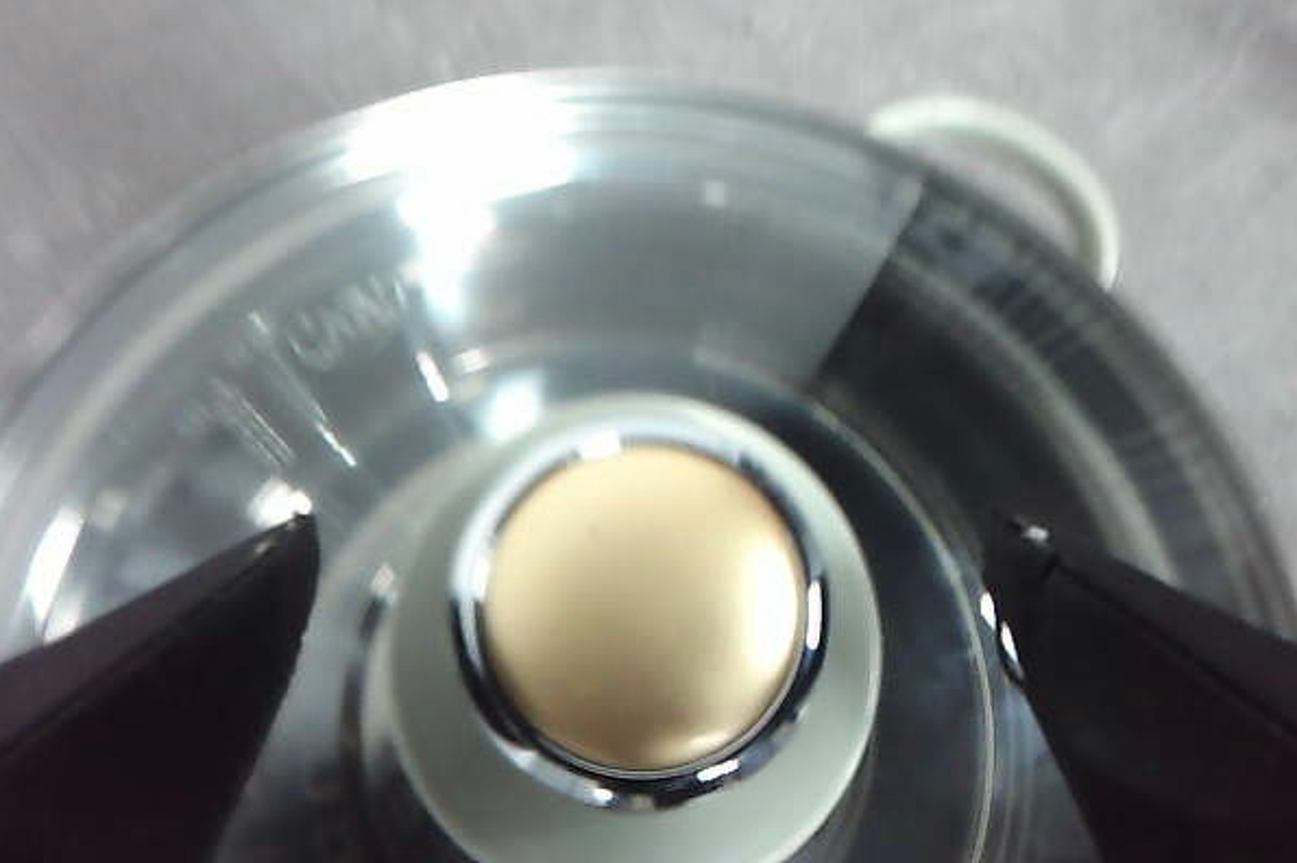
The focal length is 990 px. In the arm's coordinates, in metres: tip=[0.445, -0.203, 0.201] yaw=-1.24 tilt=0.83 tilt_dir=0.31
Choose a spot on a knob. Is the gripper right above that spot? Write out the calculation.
Knob: pixel (641, 613)
Going straight down, the gripper lands at: (652, 541)
Error right in the picture ~ -0.001 m
Error up in the picture ~ -0.011 m
Picture right, in the arm's axes = (cos(yaw), sin(yaw)) = (cos(-1.24), sin(-1.24)) = (0.325, -0.946)
Picture up, in the arm's axes = (-sin(yaw), cos(yaw)) = (0.946, 0.325)
Move = error right * picture right + error up * picture up = -0.001 * (0.325, -0.946) + (-0.011) * (0.946, 0.325) = (-0.011, -0.003) m
Goal = tip + move = (0.445, -0.203) + (-0.011, -0.003) = (0.434, -0.206) m
Length of the move = sqrt((-0.011)**2 + (-0.003)**2) = 0.011 m
Lined up (within 0.02 m)? 0.011 < 0.02, so yes
